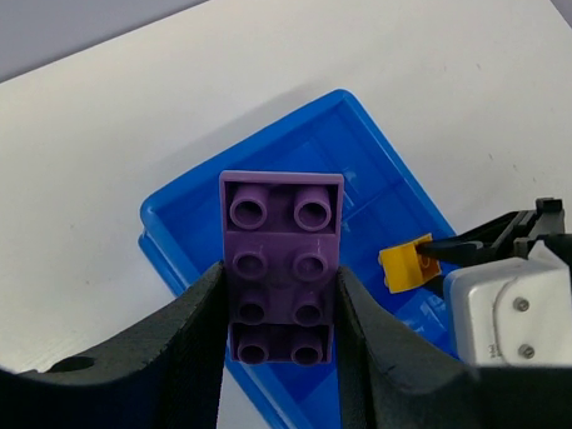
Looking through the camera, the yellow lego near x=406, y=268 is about 35.4cm away.
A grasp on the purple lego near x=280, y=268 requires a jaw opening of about 3.1cm.
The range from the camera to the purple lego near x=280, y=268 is 13.9cm.
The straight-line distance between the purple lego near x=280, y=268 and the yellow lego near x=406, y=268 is 23.1cm.
